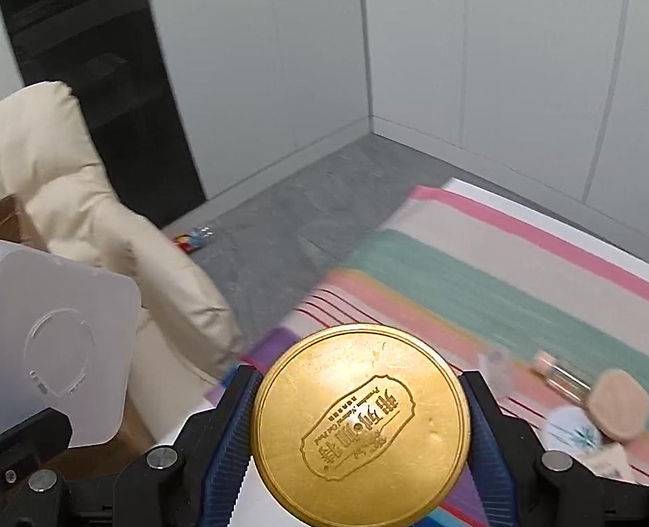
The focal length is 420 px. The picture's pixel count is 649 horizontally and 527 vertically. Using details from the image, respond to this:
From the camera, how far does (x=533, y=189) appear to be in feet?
4.03

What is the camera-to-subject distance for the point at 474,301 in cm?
43.7

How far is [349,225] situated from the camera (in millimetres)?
1282

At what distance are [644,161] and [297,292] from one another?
101.4 centimetres

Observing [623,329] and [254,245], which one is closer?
[623,329]

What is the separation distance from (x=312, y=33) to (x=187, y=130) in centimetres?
53.2

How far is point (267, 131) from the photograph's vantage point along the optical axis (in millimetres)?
1359

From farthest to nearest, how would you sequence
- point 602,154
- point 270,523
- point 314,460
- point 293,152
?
1. point 293,152
2. point 602,154
3. point 270,523
4. point 314,460

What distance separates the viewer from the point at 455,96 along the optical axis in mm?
1272

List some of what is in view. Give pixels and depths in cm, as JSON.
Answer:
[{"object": "striped cloth", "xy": [593, 316], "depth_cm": 39.6}, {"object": "pink compact", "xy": [620, 394], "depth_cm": 29.6}, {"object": "dark shelf column", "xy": [80, 16], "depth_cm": 77.4}, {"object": "small bottle", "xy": [562, 375], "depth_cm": 35.2}, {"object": "gold lid", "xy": [360, 430], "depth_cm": 9.5}]

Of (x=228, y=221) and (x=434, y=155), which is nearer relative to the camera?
(x=228, y=221)

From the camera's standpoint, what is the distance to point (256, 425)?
10.2 cm

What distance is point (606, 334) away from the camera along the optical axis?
1.231 feet

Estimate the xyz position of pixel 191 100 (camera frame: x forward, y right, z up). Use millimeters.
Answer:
(1121, -393, 471)

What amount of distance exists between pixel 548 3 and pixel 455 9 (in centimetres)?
31.0

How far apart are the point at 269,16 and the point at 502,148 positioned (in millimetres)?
848

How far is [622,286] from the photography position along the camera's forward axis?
416 millimetres

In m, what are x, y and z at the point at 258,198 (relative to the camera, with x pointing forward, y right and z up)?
(1.447, -0.232, 0.226)
